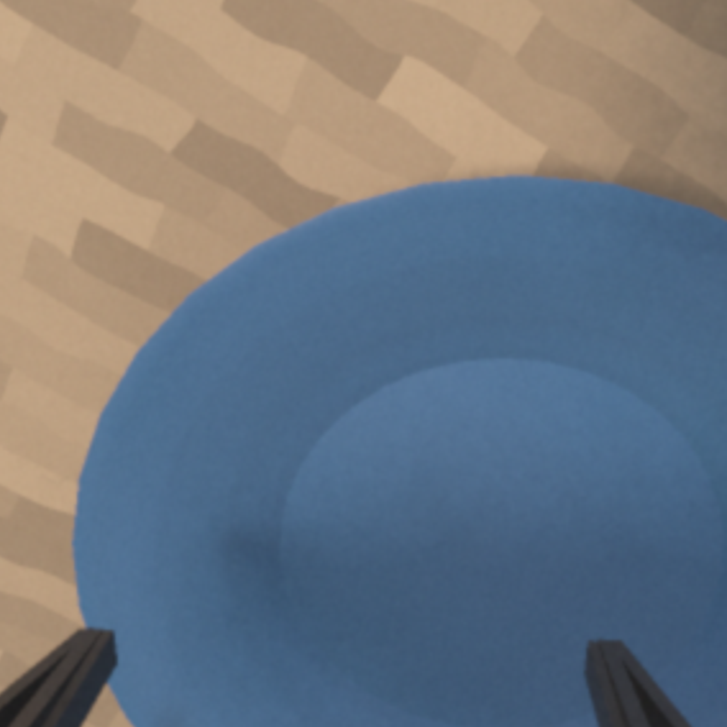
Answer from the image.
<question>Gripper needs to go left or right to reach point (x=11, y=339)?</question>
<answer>Left</answer>
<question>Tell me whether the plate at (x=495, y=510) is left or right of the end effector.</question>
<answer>Right</answer>
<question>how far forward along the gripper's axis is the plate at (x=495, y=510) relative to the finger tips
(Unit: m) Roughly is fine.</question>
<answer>Approximately 0.04 m</answer>
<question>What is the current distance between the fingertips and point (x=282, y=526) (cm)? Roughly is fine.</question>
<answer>Approximately 5 cm</answer>
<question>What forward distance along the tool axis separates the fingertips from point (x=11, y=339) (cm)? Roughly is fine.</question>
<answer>Approximately 5 cm</answer>
